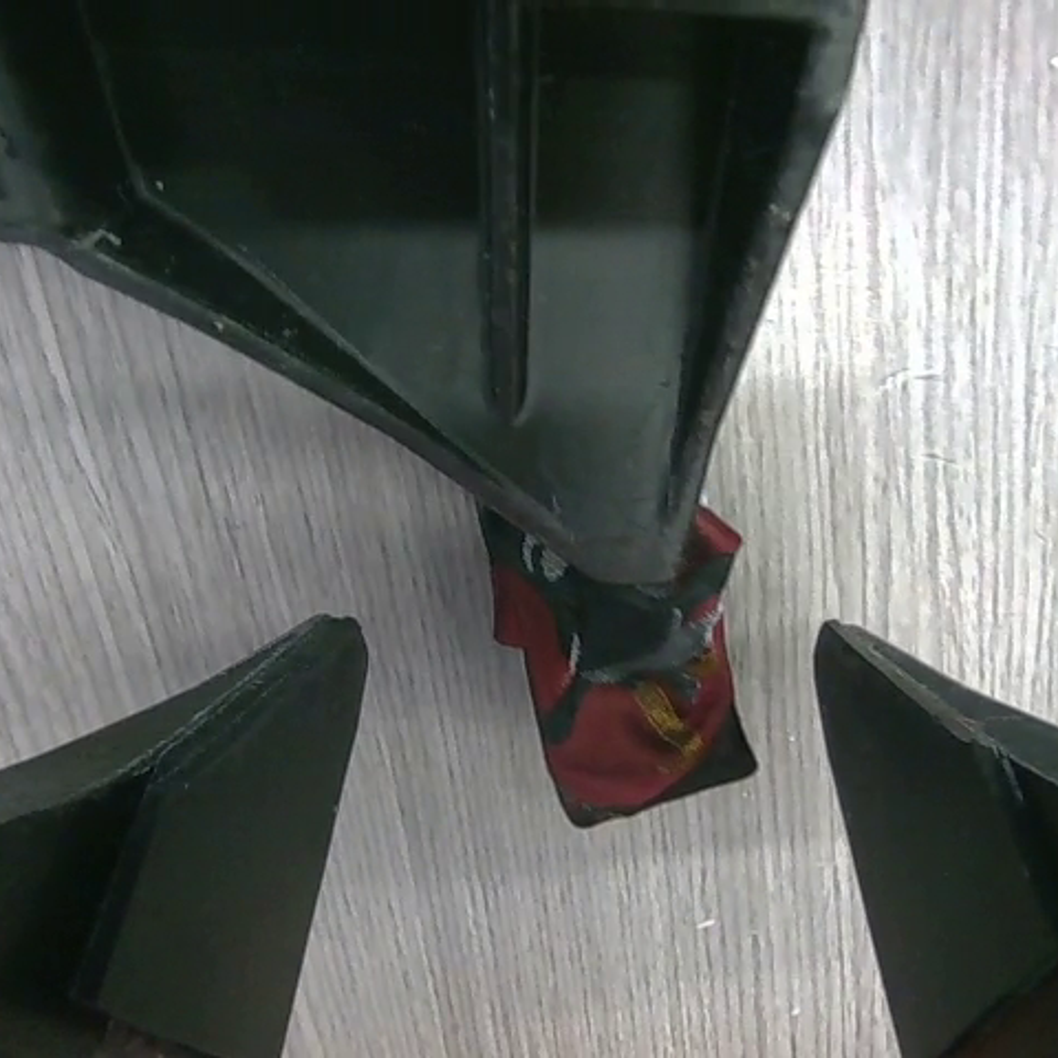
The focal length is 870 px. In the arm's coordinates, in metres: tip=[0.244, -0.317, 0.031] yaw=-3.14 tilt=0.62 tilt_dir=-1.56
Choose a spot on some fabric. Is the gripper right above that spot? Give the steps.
Fabric: at (629, 660)
Going straight down, the gripper lands at: (588, 639)
Error right in the image ≈ 0.007 m
Error up in the image ≈ 0.005 m, ignoring height (the point only appears below the landing spot because of the viewpoint)
Image right, in the arm's axes = (cos(yaw), sin(yaw)) = (cos(-3.14), sin(-3.14)) = (-1.000, -0.002)
Image up, in the arm's axes = (-sin(yaw), cos(yaw)) = (0.002, -1.000)
Move = error right × image right + error up × image up = 0.007 × (-1.000, -0.002) + 0.005 × (0.002, -1.000) = (-0.007, -0.005) m
New position = tip + move = (0.244, -0.317) + (-0.007, -0.005) = (0.237, -0.322) m
Distance to move = √((-0.007)² + (-0.005)²) = 0.009 m
Lined up (within 0.02 m)? 0.009 < 0.02, so yes
